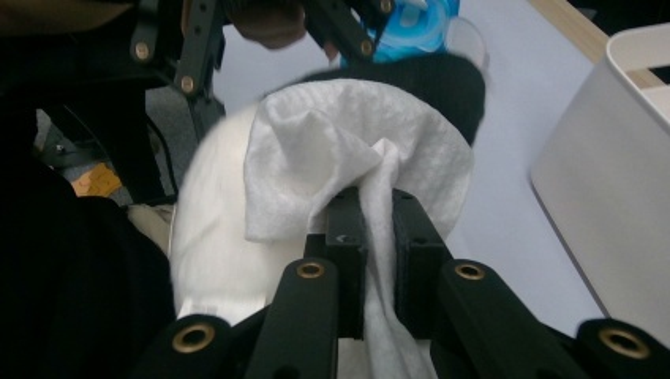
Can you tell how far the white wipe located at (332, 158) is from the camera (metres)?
Approximately 0.092 m.
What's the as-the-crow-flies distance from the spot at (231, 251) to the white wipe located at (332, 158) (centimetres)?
approx 4.8 cm
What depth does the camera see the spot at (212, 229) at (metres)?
0.118 m or so.
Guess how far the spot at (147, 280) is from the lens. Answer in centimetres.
Roughly 36.4 cm.
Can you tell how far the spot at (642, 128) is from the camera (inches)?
Roughly 8.5 in.
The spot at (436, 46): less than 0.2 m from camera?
No
